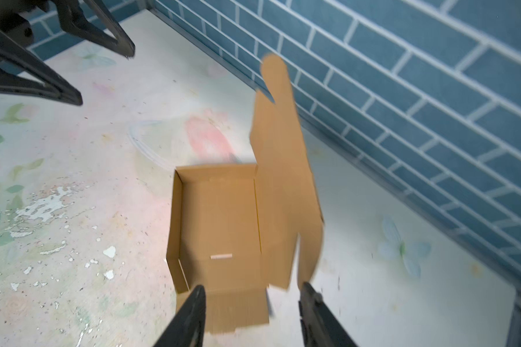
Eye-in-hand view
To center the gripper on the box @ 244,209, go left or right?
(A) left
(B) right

(A) left

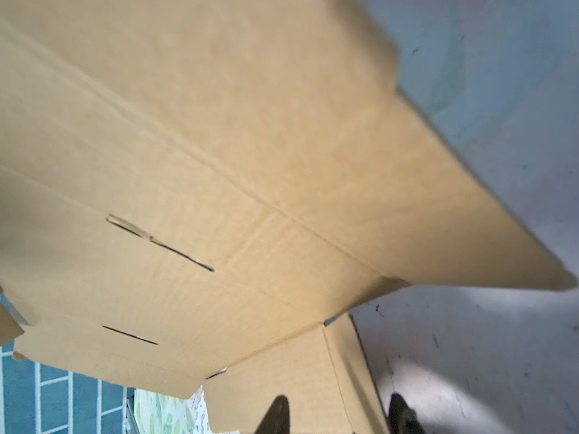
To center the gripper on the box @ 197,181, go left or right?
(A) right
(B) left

(B) left

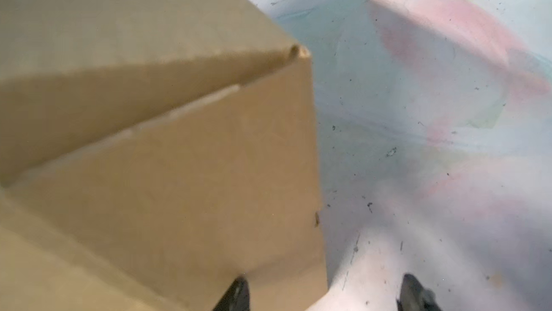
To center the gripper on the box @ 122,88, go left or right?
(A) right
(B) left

(B) left

